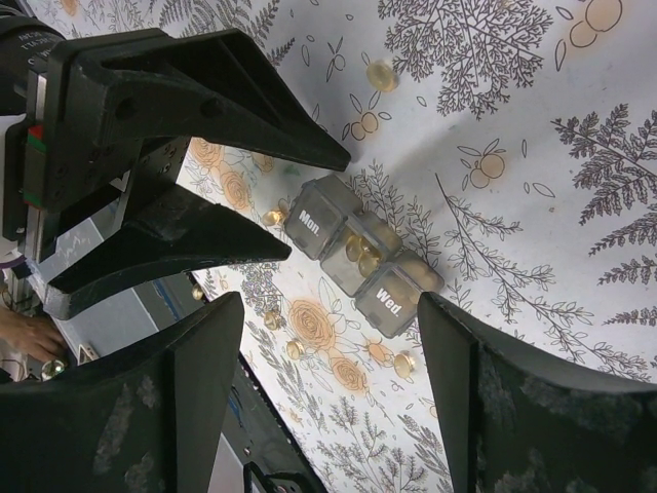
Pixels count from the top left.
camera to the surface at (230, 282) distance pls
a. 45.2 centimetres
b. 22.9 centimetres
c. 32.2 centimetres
c. 32.2 centimetres
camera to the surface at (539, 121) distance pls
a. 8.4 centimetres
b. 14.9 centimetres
b. 14.9 centimetres
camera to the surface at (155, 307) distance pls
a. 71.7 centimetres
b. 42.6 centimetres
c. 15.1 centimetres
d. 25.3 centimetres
b. 42.6 centimetres
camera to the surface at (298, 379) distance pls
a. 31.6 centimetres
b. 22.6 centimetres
a. 31.6 centimetres
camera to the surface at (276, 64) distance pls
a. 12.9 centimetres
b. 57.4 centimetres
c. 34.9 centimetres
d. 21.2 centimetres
d. 21.2 centimetres
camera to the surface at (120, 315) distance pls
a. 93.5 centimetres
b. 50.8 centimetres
b. 50.8 centimetres
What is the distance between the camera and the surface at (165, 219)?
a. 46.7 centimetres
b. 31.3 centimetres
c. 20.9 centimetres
c. 20.9 centimetres
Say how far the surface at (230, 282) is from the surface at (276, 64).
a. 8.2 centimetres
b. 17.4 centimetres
b. 17.4 centimetres
